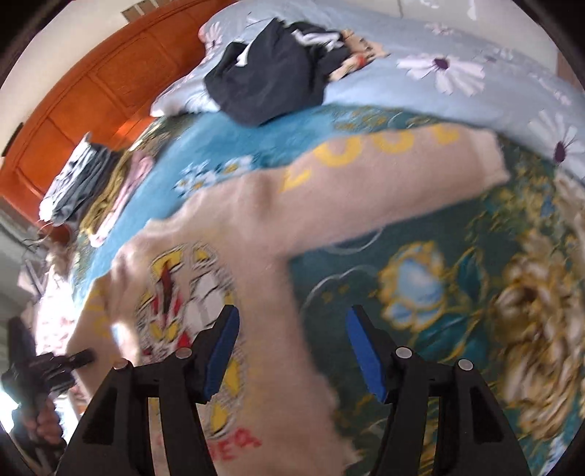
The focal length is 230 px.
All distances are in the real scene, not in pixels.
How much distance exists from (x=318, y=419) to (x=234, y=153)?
42.5 centimetres

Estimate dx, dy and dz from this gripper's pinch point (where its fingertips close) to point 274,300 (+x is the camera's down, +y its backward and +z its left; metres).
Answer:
(0.010, -0.080, 0.018)

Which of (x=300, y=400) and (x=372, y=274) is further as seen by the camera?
(x=372, y=274)

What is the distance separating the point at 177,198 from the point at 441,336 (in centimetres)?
46.7

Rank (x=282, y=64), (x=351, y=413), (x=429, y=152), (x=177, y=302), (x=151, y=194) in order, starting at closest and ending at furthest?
(x=351, y=413) → (x=429, y=152) → (x=177, y=302) → (x=282, y=64) → (x=151, y=194)

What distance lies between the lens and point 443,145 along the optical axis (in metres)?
0.183

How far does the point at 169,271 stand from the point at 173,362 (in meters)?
0.244

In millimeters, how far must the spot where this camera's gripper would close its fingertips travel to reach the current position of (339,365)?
89

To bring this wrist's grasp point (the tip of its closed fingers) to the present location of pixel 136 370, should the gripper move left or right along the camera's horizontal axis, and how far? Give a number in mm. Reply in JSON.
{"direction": "left", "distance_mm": 63}

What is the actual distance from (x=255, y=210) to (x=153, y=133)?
32.92 inches

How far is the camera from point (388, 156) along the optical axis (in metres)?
0.202

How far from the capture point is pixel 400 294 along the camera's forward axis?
18.5cm

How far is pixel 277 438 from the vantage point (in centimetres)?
14.6

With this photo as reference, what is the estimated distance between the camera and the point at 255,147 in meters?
0.371

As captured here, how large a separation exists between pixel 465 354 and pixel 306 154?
0.268 meters

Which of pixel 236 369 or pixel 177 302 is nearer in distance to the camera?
pixel 236 369

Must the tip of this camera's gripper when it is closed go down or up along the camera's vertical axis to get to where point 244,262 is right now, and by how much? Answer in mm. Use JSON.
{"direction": "up", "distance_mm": 25}

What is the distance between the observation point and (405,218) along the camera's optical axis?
0.214m

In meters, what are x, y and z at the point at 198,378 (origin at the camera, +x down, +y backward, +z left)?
(0.045, -0.065, 0.033)

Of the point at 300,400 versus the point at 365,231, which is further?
the point at 365,231

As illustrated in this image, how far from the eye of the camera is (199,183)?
387mm

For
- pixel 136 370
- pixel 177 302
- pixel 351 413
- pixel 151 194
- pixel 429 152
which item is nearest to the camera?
pixel 136 370

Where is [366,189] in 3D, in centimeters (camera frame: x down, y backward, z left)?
(-6.2, -20.8, -7.4)

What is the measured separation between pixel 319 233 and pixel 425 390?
0.181m

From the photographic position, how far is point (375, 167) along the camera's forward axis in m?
0.206

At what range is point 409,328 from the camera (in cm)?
16.8

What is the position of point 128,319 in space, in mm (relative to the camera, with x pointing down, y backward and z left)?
(104, -267, 252)
